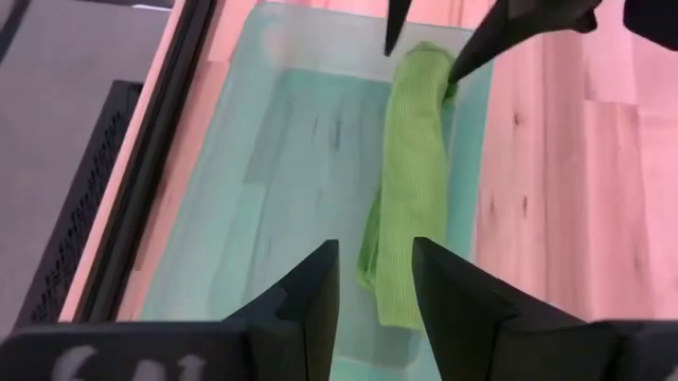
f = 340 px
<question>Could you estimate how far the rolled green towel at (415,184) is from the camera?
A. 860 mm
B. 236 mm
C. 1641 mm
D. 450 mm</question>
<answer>B.</answer>
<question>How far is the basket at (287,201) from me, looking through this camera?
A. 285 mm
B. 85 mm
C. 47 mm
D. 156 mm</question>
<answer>A.</answer>
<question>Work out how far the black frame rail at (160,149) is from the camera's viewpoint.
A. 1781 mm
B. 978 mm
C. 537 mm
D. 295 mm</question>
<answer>D.</answer>
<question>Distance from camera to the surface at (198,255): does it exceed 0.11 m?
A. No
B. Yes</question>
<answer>B.</answer>
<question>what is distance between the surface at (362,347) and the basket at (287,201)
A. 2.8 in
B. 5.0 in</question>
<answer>B.</answer>
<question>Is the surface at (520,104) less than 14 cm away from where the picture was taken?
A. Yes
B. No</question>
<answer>B.</answer>
